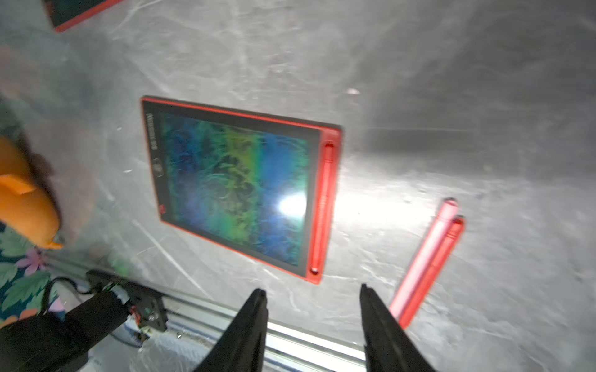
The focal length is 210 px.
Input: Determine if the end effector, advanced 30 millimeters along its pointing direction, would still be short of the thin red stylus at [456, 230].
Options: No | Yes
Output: Yes
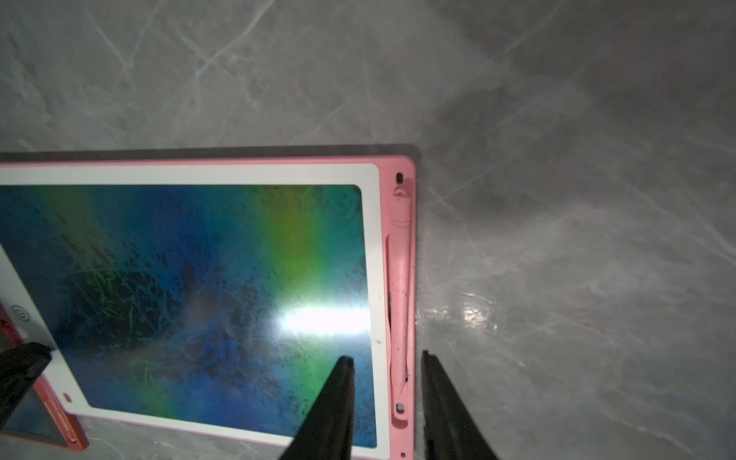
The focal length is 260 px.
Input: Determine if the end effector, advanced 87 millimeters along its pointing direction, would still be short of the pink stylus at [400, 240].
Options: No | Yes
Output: No
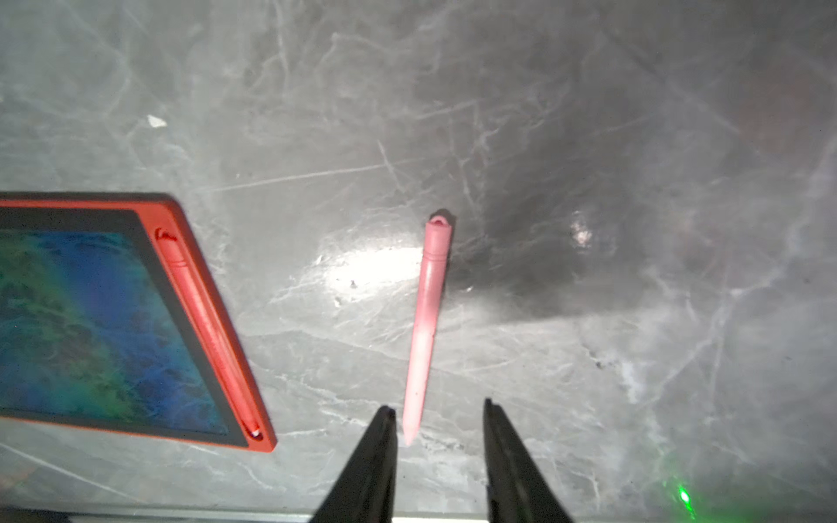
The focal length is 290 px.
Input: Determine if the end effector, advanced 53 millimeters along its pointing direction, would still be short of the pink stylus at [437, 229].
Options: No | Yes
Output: No
